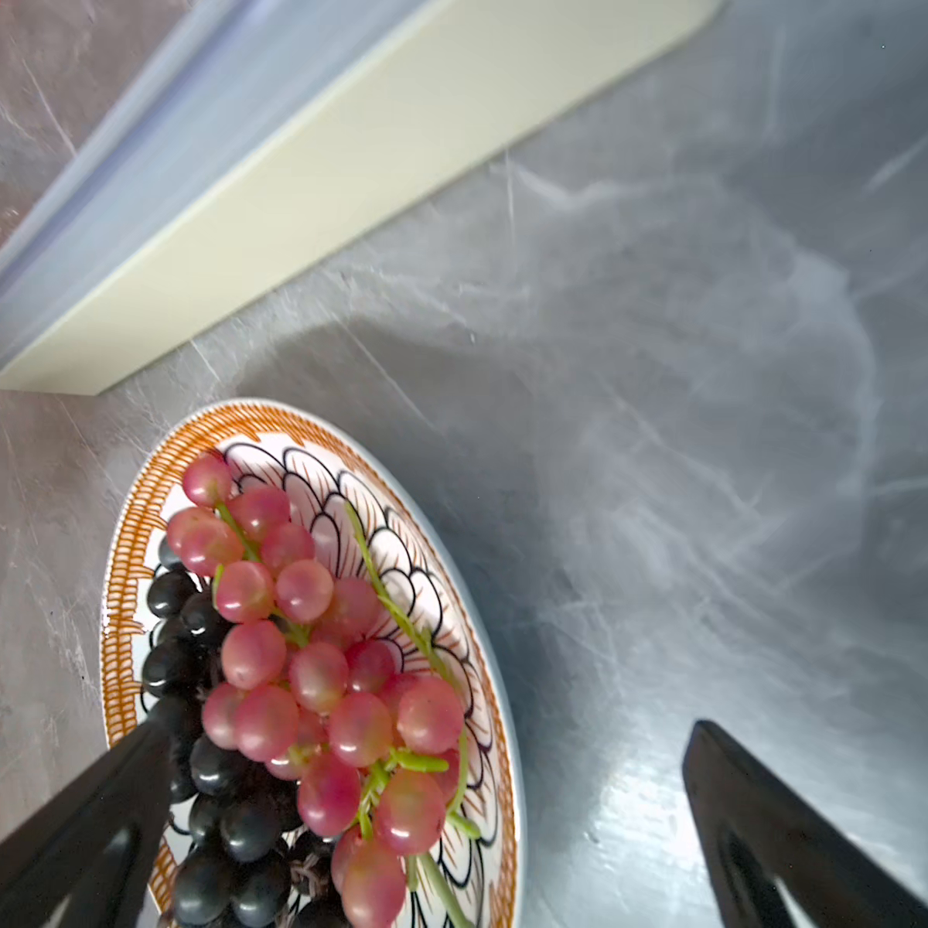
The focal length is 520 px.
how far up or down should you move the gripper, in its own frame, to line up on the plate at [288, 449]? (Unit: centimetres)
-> up by 0.5 cm
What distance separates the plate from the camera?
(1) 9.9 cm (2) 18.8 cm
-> 2
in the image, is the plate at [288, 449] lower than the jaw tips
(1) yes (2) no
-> 2
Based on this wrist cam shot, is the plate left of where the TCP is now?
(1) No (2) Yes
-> 2
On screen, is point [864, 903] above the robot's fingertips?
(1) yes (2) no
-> 2
